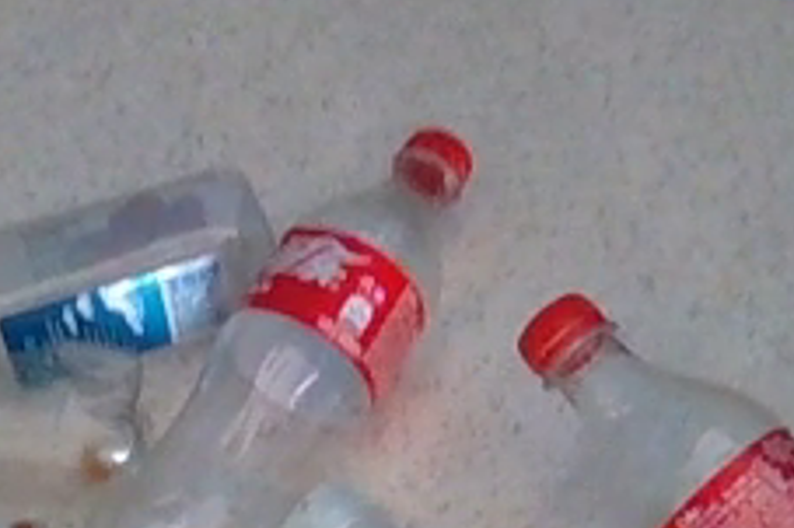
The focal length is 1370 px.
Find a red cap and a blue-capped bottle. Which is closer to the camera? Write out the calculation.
Red cap: at (550, 340), depth ≈ 45.7 cm
Blue-capped bottle: at (148, 270), depth ≈ 51.2 cm
Depths: 45.7 < 51.2
Closer: red cap
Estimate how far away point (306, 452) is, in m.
0.492
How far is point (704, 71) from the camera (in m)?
0.634
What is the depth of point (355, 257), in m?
0.498
